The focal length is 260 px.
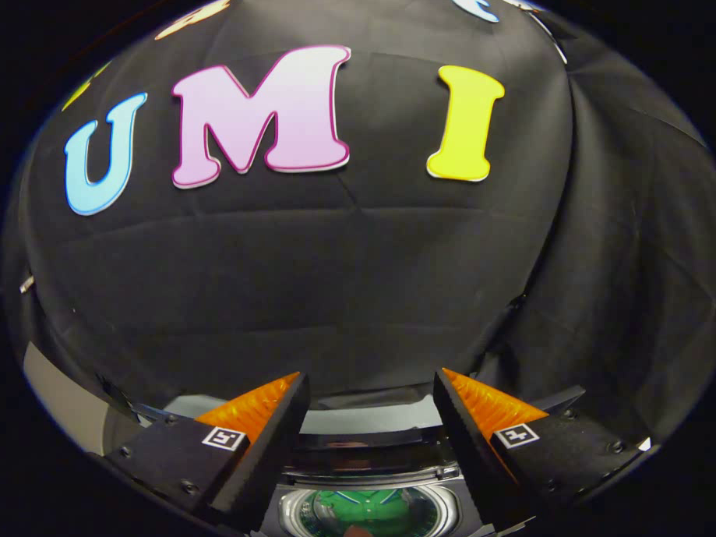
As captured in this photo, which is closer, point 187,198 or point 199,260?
point 187,198

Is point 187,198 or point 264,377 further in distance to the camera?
point 264,377

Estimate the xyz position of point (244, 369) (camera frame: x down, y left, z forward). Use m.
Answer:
(0.376, 0.380, 0.721)

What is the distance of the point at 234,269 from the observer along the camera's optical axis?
550mm

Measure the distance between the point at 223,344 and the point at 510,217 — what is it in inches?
35.30

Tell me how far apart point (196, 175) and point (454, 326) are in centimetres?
81.7

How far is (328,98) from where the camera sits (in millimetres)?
368

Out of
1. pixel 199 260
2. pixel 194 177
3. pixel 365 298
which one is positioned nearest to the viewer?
pixel 194 177

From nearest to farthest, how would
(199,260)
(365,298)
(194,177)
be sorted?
(194,177), (199,260), (365,298)

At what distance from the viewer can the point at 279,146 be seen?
1.360 ft

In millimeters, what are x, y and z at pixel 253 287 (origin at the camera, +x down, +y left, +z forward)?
(50, 253, 583)

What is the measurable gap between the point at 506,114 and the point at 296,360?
3.094ft

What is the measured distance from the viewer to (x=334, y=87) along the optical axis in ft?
1.166

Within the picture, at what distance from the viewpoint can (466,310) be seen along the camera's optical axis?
2.325ft

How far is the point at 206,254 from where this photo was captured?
51.7 cm

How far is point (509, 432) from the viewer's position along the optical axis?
6.1 centimetres

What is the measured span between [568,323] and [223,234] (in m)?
0.933

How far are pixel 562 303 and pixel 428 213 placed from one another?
0.503 m

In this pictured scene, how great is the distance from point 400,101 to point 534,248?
1.897 feet

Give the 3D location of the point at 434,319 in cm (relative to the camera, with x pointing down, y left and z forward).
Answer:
(16.9, -22.1, 70.7)

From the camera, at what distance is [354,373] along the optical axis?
2.502ft

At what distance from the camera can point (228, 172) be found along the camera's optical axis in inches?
16.76

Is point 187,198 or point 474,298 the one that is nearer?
point 187,198
